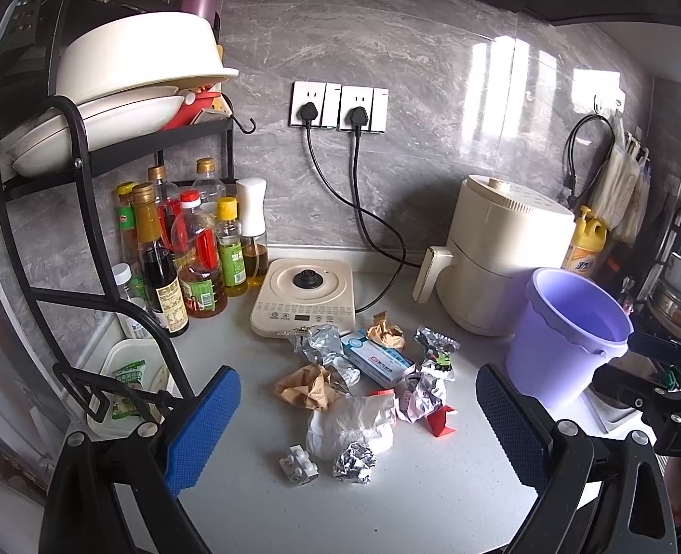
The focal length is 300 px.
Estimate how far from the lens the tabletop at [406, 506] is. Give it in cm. The tabletop at [406, 506] sits about 24.8 cm away.
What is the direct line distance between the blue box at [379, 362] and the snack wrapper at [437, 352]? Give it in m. It comes to 0.085 m.
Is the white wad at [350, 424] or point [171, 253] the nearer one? The white wad at [350, 424] is nearer.
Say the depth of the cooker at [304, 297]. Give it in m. Approximately 0.521 m.
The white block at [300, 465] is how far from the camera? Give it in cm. Around 27.0 cm.
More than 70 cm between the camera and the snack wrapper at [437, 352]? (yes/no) No.
